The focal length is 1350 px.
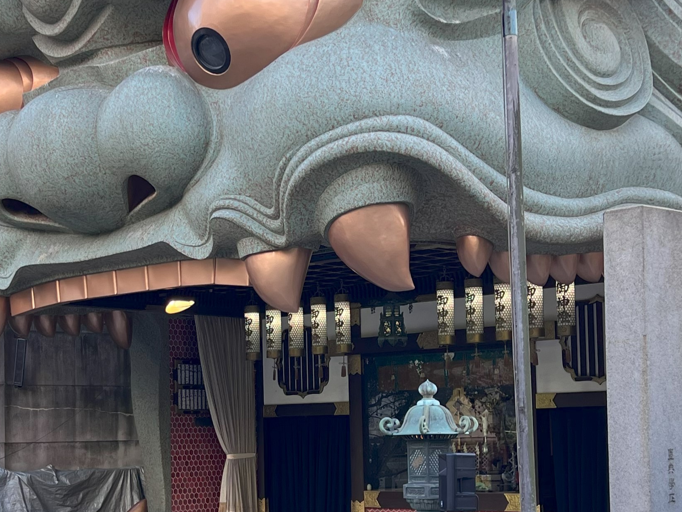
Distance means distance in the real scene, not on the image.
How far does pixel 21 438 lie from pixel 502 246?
797 cm

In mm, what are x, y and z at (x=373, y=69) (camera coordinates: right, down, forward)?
(298, -1710, 12422)

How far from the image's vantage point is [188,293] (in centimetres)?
1922

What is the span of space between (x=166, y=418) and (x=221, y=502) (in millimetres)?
1663

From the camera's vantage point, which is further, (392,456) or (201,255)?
(392,456)

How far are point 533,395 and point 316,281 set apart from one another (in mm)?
3415

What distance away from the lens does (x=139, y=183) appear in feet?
46.5

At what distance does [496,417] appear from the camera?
1882 cm

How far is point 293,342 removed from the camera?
64.6ft

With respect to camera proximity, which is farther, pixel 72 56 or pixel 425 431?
pixel 72 56

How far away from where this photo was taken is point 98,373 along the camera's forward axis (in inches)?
773

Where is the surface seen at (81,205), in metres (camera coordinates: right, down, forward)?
(-2.70, -0.52, 13.97)

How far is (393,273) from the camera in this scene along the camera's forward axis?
12.7 metres

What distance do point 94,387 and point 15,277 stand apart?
4.59 metres

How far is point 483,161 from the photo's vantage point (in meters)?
12.8

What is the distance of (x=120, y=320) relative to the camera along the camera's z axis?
60.2ft

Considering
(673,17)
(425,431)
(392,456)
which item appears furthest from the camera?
(392,456)

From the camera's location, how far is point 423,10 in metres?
12.9

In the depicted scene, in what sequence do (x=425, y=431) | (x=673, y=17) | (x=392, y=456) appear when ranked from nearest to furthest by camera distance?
(x=425, y=431) < (x=673, y=17) < (x=392, y=456)

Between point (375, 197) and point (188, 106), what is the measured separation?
2.24 m

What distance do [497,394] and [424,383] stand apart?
6.79 metres

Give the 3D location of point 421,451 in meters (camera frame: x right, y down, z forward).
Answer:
(0.72, 1.75, 12.29)
